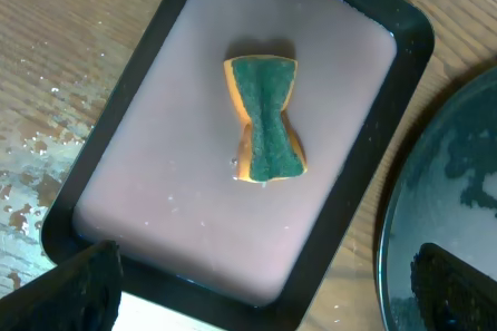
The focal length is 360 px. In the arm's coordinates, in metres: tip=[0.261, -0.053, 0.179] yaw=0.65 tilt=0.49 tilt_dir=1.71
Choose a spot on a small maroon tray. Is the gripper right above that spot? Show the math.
Small maroon tray: at (188, 156)
Where the gripper would land: (203, 170)
Offset right in the image ≈ -0.011 m
Offset up in the image ≈ 0.011 m
Image right, in the arm's axes = (cos(yaw), sin(yaw)) = (cos(0.65), sin(0.65)) = (0.796, 0.605)
Image up, in the arm's axes = (-sin(yaw), cos(yaw)) = (-0.605, 0.796)
Move = offset right * image right + offset up * image up = -0.011 * (0.796, 0.605) + 0.011 * (-0.605, 0.796) = (-0.015, 0.002) m
New position = tip + move = (0.261, -0.053) + (-0.015, 0.002) = (0.246, -0.051) m
Length of the move = sqrt((-0.015)^2 + 0.002^2) = 0.015 m
Lined up (within 0.02 m)? 0.015 < 0.02, so yes
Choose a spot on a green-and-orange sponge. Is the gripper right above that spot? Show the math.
Green-and-orange sponge: at (265, 117)
Where the gripper would land: (203, 170)
Offset right in the image ≈ 0.041 m
Offset up in the image ≈ 0.041 m
Image right, in the arm's axes = (cos(yaw), sin(yaw)) = (cos(0.65), sin(0.65)) = (0.796, 0.605)
Image up, in the arm's axes = (-sin(yaw), cos(yaw)) = (-0.605, 0.796)
Move = offset right * image right + offset up * image up = 0.041 * (0.796, 0.605) + 0.041 * (-0.605, 0.796) = (0.008, 0.057) m
New position = tip + move = (0.261, -0.053) + (0.008, 0.057) = (0.269, 0.004) m
Length of the move = sqrt(0.008^2 + 0.057^2) = 0.058 m
Lined up (within 0.02 m)? 0.058 >= 0.02, so no
